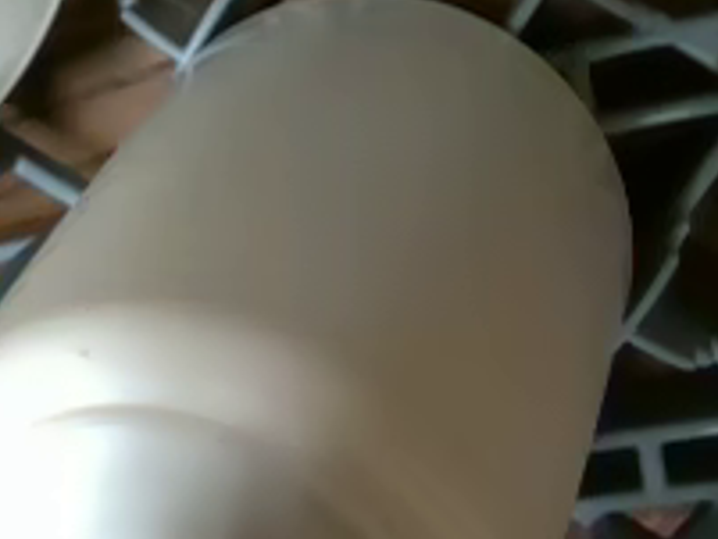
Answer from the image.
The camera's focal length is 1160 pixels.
Question: What's the camera's distance to the spot at pixel (416,415) (centimeters)?
Answer: Around 10.1 cm.

Question: Give me the range from the camera to the spot at pixel (162,319). Give it in centimeters.
Answer: Around 9.9 cm.

Question: So how far away from us is the spot at pixel (412,301) in this picture (centimeters)?
Answer: Around 11.0 cm.

Question: is the spot at pixel (509,108) closer than 10 cm to the camera
Answer: No.

